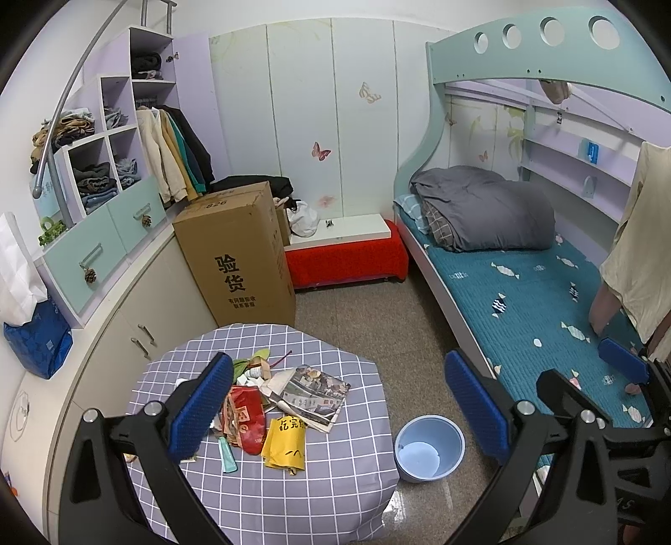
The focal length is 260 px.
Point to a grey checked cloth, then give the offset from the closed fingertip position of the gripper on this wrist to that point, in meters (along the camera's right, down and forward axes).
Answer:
(293, 481), offset (-0.072, 0.290, 0.189)

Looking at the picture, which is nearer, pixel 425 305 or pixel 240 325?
pixel 240 325

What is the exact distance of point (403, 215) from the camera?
1700 mm

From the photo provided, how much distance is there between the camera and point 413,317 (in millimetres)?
1523

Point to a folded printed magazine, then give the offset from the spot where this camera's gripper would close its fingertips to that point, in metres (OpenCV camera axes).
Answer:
[316, 392], offset (-0.038, 0.170, 0.309)

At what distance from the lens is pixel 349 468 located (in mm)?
336

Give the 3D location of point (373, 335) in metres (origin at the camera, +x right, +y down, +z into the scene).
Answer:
(0.205, 0.316, 1.449)

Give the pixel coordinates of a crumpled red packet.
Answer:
[248,419]

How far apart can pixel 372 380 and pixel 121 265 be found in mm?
1026

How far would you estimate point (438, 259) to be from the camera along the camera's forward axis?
1257 millimetres

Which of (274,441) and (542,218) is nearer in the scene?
(274,441)

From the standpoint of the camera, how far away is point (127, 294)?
2.307 feet

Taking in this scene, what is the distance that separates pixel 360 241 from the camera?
1.604 metres

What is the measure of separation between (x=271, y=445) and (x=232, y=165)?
66.27 inches

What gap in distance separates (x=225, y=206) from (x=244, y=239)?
17.4 centimetres

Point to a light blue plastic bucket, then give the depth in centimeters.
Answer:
(429, 447), 88.3 centimeters

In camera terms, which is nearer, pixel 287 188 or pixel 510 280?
pixel 510 280

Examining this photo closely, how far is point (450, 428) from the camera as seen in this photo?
29.68 inches

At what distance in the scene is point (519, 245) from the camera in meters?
1.228

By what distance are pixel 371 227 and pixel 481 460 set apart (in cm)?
149.5

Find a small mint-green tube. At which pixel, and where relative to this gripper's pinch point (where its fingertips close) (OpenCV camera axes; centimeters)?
(227, 459), offset (-19.6, 28.4, 21.6)

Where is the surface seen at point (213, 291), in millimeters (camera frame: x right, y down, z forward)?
(-662, 59, 1258)
